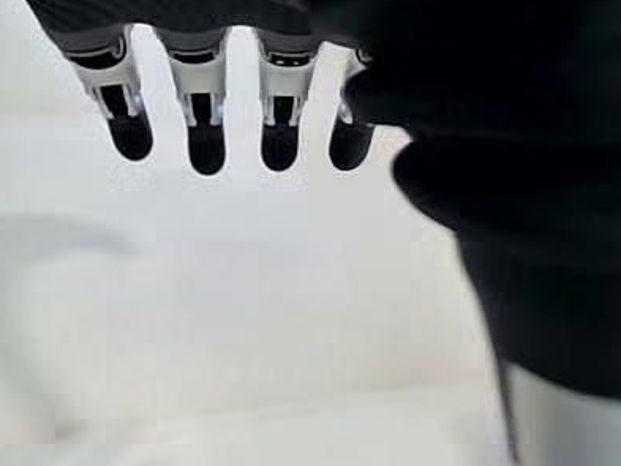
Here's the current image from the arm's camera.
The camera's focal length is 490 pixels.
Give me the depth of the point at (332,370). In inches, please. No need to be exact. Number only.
21

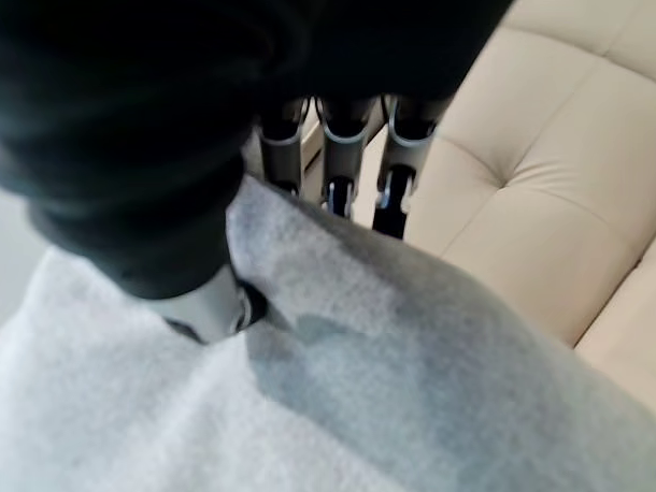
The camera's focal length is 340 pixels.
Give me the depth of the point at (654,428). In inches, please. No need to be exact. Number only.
4

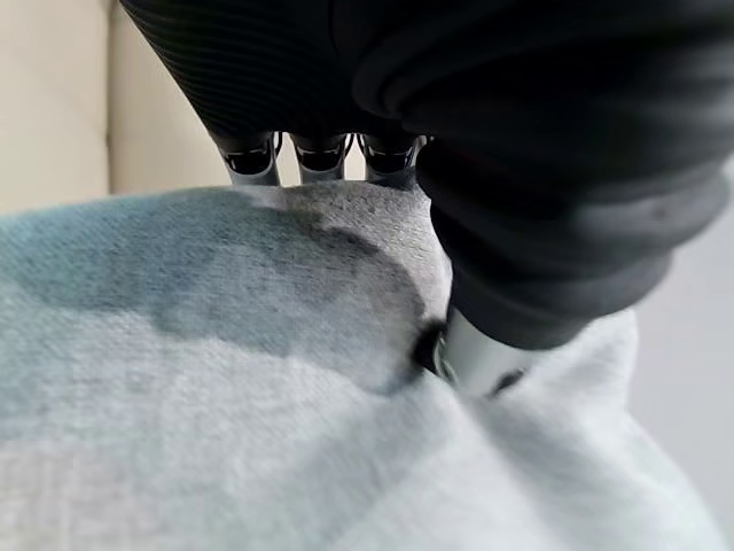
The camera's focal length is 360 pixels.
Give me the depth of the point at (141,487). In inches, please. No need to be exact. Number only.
3

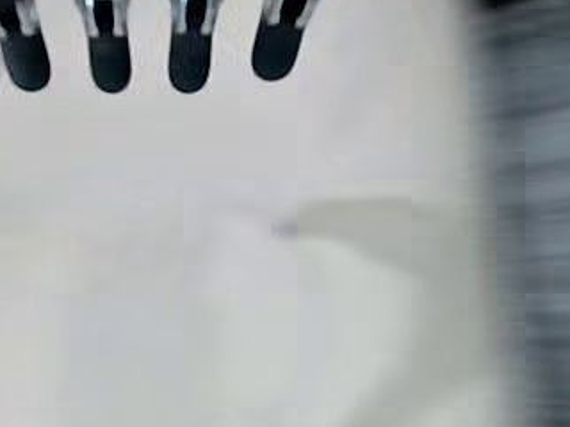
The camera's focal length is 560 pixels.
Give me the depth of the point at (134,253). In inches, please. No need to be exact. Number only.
14

